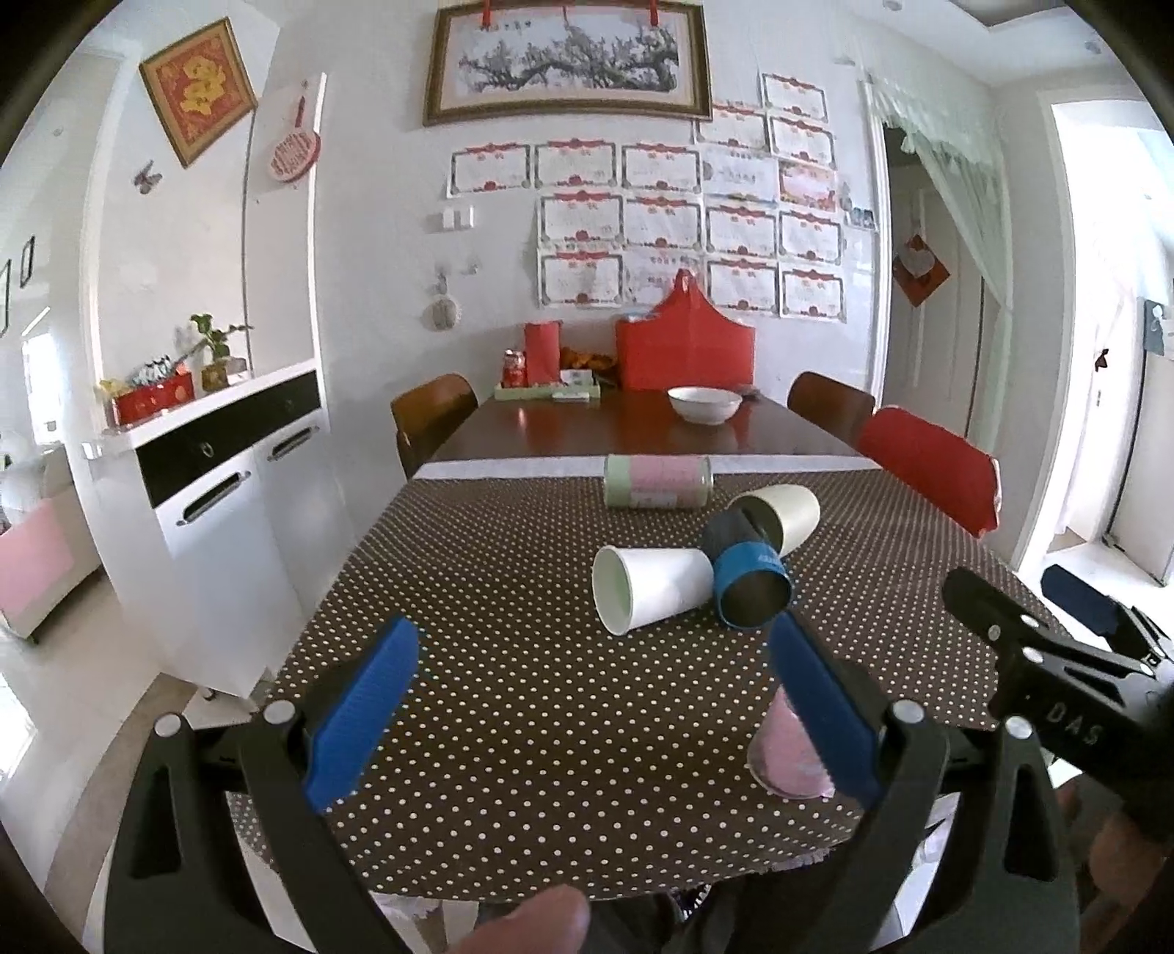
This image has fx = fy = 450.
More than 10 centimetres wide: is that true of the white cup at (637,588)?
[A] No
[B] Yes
A
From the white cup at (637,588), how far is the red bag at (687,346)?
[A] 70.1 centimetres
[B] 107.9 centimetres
B
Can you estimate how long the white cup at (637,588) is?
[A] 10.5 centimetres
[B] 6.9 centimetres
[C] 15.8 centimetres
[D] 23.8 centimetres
A
